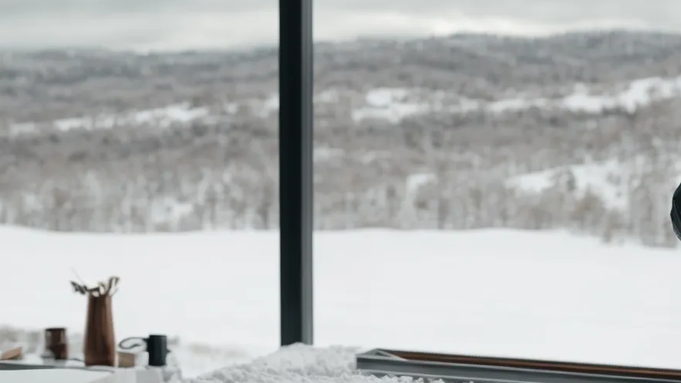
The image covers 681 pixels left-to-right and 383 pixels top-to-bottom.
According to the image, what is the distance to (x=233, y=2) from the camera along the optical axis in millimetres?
4404

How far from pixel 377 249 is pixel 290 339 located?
0.43 meters

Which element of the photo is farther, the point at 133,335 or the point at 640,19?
the point at 133,335

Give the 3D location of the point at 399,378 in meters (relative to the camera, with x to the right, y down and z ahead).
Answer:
(0.10, 0.32, 2.10)

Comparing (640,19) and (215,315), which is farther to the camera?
(215,315)

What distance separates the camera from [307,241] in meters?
4.26

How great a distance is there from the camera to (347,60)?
4241 millimetres

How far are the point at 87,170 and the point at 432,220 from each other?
1.41 m

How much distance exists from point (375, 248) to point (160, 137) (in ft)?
3.15

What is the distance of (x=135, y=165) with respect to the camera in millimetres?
4687

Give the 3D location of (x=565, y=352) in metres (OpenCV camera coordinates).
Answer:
(0.73, 0.52, 4.02)

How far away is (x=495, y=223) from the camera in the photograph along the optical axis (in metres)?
4.12

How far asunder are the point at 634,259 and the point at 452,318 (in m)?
0.66

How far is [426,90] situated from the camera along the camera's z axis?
417 cm

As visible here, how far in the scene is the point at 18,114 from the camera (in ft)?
15.9

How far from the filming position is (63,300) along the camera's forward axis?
4827 mm

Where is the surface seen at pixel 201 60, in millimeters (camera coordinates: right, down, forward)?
(-504, -477, 4502)

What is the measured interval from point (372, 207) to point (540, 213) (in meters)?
0.59

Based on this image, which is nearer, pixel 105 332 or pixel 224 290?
pixel 105 332

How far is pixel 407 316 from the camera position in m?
4.26

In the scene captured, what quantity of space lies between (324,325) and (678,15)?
5.16 ft
